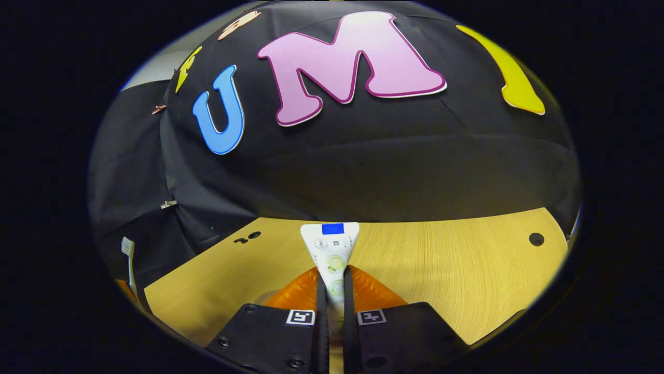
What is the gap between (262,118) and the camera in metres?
0.356

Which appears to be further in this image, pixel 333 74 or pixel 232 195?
pixel 232 195

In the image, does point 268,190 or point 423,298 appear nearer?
point 423,298

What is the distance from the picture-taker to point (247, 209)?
0.623 m

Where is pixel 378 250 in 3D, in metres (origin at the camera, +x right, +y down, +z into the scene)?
(0.092, 0.134, 0.307)

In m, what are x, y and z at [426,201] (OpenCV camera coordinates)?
(0.205, 0.026, 0.327)

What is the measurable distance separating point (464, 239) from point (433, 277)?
0.118 m

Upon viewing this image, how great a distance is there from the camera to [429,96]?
21.1 centimetres

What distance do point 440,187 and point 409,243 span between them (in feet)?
0.476

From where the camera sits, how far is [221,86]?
327 mm

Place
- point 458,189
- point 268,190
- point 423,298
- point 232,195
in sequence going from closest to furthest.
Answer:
point 423,298
point 458,189
point 268,190
point 232,195

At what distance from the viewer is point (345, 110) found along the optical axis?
0.286 m

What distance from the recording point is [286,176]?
43.9cm

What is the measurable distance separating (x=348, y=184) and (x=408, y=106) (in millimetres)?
230

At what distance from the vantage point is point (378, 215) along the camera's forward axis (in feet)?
1.322

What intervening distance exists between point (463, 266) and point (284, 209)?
517 mm

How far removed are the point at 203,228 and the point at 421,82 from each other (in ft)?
3.642

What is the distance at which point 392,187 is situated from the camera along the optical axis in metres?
0.343

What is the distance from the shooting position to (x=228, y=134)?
0.419 m

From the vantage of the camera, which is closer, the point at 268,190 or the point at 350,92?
the point at 350,92

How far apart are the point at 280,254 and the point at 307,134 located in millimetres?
324

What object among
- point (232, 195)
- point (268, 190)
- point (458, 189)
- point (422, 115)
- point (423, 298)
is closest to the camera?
point (423, 298)

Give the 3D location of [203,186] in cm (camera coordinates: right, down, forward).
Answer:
(-65.2, -2.6, 65.5)
